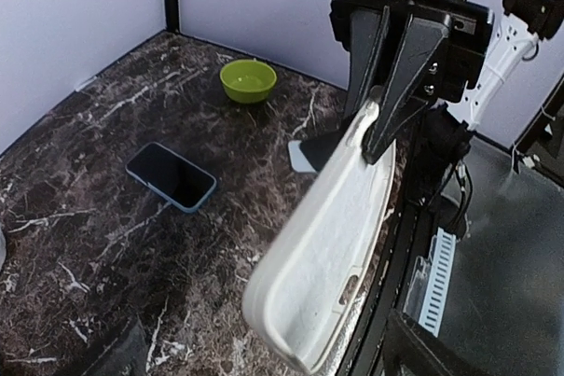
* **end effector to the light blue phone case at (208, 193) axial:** 37 centimeters.
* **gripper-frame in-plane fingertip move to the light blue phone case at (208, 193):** 8 centimeters left; 15 centimeters down.
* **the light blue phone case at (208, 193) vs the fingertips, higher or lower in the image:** Higher.
